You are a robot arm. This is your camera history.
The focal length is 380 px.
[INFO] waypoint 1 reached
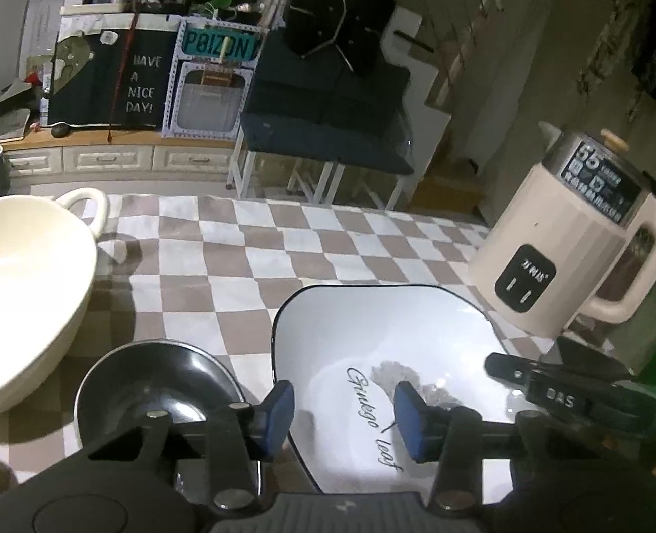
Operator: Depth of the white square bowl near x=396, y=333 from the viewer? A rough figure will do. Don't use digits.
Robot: Twenty-seven centimetres.
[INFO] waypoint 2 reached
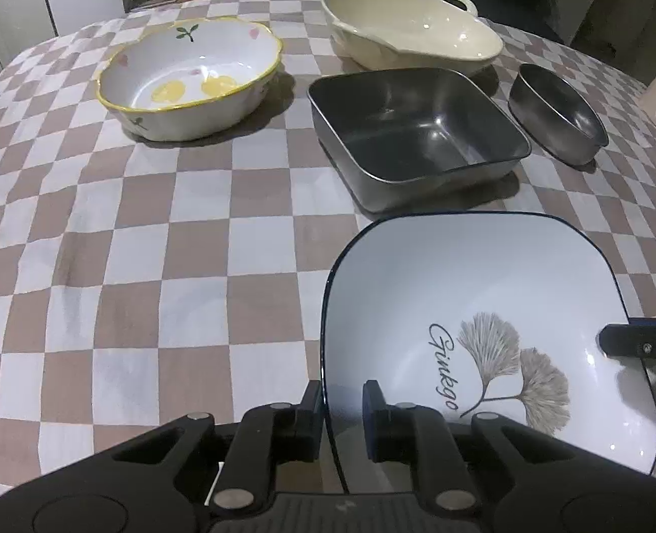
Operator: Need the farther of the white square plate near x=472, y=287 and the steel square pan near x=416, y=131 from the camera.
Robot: The steel square pan.
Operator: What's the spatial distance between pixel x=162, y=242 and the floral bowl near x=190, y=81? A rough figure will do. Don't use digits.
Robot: Sixteen centimetres.
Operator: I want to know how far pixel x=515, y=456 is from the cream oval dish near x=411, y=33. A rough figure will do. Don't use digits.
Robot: Forty-four centimetres.
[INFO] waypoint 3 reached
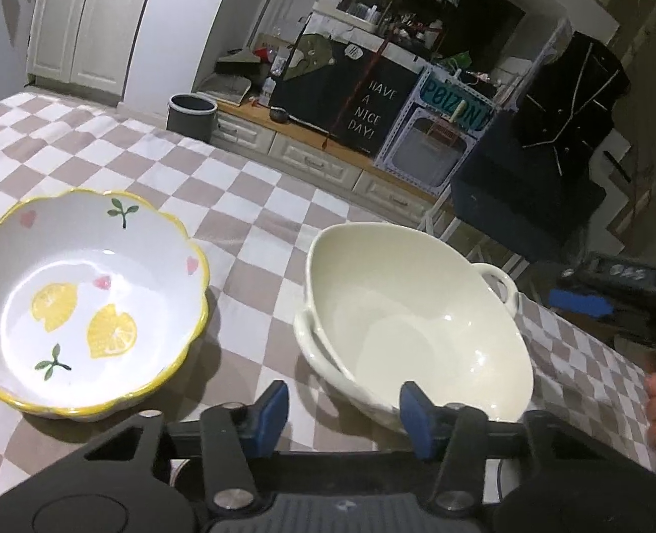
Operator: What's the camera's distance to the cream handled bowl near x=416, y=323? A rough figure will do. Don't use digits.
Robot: Thirty centimetres.
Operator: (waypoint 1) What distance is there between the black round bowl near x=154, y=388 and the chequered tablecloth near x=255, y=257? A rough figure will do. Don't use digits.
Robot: Seventeen centimetres.
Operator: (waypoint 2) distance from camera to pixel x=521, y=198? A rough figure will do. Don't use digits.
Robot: Twenty-six centimetres.
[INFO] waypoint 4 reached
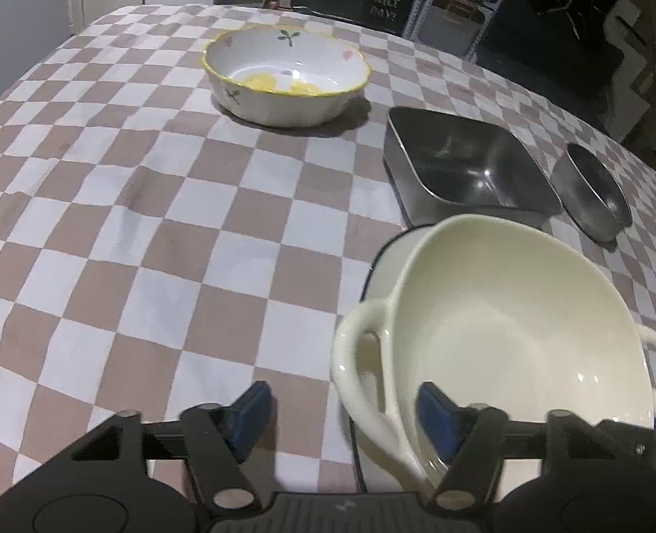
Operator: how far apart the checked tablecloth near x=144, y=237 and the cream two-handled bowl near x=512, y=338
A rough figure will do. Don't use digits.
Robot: Twenty-three centimetres.
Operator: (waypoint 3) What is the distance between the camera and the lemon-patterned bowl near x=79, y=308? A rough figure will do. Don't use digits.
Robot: Nineteen centimetres.
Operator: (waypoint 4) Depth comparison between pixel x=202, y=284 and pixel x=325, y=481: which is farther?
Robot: Pixel x=202, y=284.
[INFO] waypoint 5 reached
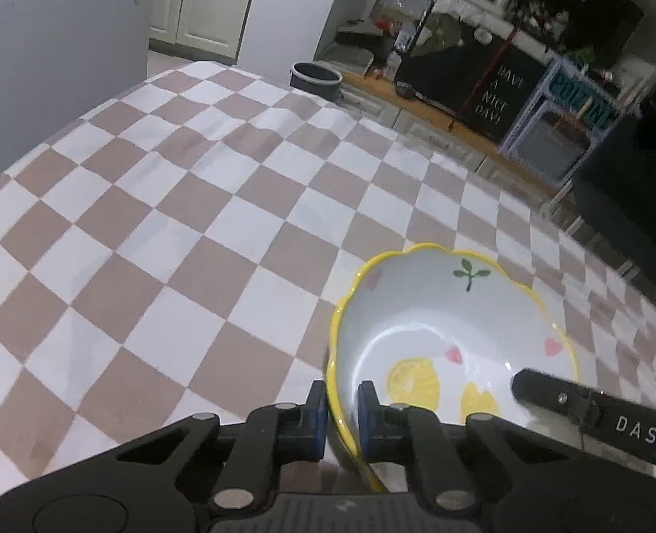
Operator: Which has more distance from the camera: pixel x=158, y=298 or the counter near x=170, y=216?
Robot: The counter near x=170, y=216.
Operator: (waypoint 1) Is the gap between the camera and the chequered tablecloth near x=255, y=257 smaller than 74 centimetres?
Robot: Yes.
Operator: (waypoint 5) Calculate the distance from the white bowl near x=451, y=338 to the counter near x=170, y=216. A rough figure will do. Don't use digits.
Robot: Eighteen centimetres.
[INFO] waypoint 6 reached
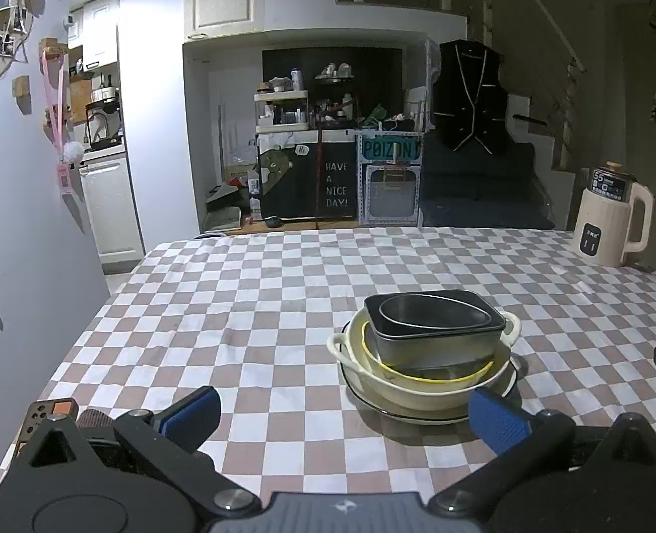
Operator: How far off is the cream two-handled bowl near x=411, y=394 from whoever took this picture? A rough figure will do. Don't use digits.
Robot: Thirty-two centimetres.
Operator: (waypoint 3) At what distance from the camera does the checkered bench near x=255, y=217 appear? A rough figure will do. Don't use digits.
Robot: Thirty-two centimetres.
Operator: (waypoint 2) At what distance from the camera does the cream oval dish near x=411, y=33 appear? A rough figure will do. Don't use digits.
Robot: Thirty-seven centimetres.
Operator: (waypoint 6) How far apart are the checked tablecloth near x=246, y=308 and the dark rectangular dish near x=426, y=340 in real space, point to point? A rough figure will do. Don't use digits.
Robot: Thirty-two centimetres.
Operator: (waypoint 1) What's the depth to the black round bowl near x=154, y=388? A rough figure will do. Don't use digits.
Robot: Seventeen centimetres.
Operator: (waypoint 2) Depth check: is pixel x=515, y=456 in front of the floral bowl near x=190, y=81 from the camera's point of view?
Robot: Yes.
